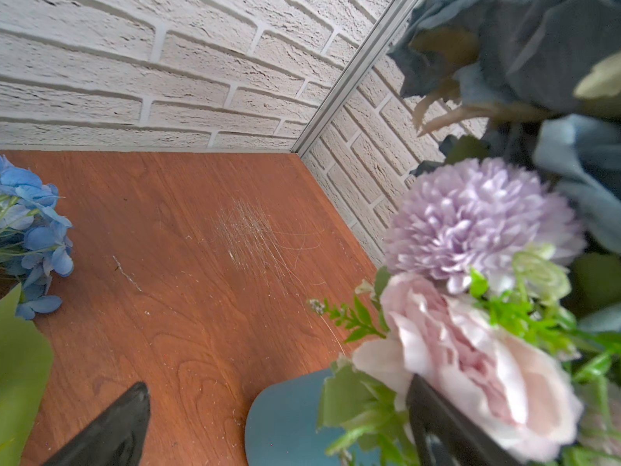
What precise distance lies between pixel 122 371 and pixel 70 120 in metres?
0.31

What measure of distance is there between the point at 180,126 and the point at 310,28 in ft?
0.91

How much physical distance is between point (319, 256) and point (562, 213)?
0.44 metres

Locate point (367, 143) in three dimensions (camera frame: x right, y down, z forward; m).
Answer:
(0.132, -0.199, 0.655)

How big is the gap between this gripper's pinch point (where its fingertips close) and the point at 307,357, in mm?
311

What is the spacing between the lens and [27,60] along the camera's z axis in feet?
0.82

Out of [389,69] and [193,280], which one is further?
[389,69]

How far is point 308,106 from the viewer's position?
0.64 m

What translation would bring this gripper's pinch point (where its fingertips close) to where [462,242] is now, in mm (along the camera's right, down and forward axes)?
(64, -51, 7)

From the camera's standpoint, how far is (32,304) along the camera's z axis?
0.21 m

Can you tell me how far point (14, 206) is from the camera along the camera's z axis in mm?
189

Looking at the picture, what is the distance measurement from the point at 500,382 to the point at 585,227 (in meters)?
0.05

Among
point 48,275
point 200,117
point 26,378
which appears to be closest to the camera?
point 26,378

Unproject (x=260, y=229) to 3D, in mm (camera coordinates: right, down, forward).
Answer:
(-93, -5, 464)

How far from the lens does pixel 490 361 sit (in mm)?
84

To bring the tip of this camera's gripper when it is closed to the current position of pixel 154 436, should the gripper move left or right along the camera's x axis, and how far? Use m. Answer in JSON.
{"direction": "left", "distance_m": 0.134}

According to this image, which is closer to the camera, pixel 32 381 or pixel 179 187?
pixel 32 381

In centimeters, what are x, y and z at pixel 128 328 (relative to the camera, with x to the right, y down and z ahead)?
(-19.4, 9.5, 25.3)

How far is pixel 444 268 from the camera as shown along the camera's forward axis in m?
0.10

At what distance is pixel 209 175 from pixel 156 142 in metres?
0.10

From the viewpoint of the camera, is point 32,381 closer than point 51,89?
Yes

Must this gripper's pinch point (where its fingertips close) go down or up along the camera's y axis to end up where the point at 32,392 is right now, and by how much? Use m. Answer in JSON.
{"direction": "down", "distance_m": 0.042}

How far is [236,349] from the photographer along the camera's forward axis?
1.039 feet

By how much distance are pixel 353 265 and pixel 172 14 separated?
0.49 m

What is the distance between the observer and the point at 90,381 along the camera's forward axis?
8.35 inches

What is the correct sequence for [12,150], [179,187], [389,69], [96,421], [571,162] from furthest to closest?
[389,69] > [179,187] > [12,150] > [571,162] > [96,421]

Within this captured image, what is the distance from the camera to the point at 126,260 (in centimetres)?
28.9
